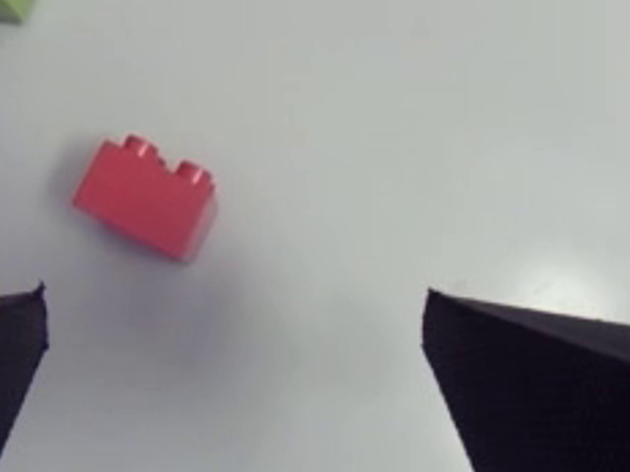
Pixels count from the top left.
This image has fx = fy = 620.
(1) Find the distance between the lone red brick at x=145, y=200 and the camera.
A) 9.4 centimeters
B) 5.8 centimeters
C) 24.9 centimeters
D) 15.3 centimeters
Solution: D)
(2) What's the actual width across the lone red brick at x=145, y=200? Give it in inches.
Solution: 0.9 inches
